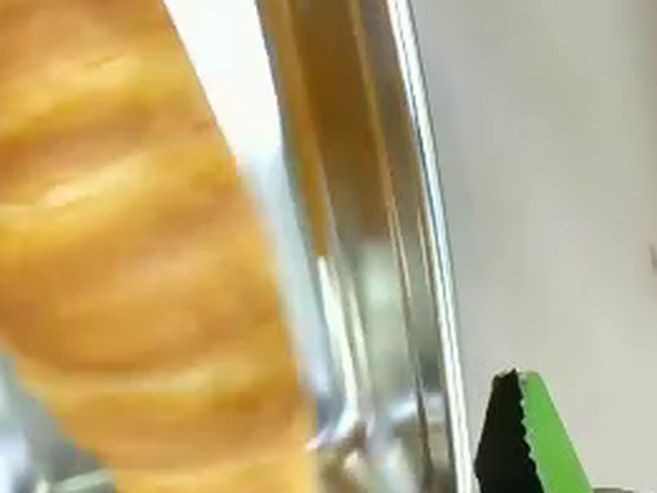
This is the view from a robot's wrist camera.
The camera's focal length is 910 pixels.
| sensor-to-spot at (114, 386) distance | 0.151 metres |
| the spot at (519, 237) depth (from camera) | 0.252 metres |
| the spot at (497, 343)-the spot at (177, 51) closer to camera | The spot at (177, 51) |
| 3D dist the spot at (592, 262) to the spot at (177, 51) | 0.155 metres |
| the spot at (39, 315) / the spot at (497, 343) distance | 0.154 metres |
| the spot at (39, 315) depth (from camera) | 0.145 metres |
